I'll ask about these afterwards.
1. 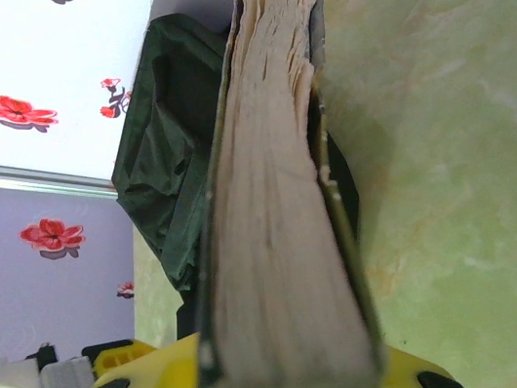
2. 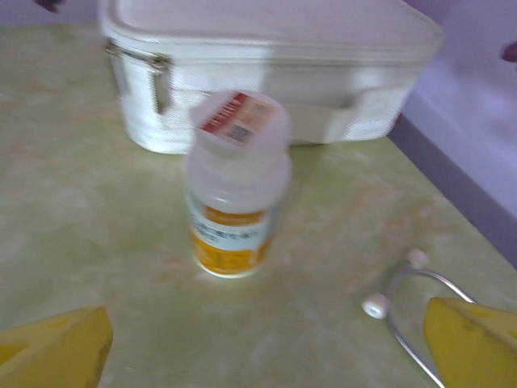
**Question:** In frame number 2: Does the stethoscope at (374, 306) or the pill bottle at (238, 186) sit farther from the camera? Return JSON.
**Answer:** {"answer": "stethoscope"}

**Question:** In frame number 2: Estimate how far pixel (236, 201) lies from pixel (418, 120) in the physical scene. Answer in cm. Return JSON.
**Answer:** {"answer_cm": 27.4}

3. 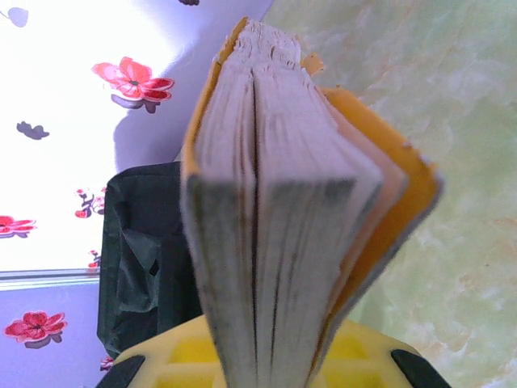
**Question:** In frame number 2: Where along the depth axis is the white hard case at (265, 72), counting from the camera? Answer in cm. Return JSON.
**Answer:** {"answer_cm": 20.6}

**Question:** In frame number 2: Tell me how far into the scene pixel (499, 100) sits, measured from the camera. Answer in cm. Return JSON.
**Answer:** {"answer_cm": 25.4}

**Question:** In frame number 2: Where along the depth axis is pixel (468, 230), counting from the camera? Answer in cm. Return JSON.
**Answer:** {"answer_cm": 24.4}

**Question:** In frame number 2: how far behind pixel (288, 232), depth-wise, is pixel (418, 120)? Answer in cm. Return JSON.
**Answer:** {"answer_cm": 10.7}

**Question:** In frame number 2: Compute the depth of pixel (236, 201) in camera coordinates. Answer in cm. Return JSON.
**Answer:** {"answer_cm": 13.4}

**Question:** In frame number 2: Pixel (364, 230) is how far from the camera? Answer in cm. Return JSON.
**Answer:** {"answer_cm": 23.2}

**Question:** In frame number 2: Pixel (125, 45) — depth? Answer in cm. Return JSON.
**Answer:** {"answer_cm": 18.4}

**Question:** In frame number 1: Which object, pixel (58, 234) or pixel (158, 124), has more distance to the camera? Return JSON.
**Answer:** {"answer": "pixel (58, 234)"}

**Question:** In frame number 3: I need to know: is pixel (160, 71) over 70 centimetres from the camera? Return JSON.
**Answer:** {"answer": false}

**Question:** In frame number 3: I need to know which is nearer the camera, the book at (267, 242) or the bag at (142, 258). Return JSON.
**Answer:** {"answer": "book"}

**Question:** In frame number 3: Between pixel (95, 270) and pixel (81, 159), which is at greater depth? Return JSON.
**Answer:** {"answer": "pixel (95, 270)"}

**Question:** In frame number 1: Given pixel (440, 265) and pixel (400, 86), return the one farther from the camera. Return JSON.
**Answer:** {"answer": "pixel (400, 86)"}

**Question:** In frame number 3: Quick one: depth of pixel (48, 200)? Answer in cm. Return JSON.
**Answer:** {"answer_cm": 60.6}

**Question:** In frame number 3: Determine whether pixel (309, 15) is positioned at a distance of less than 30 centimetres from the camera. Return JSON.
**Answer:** {"answer": false}

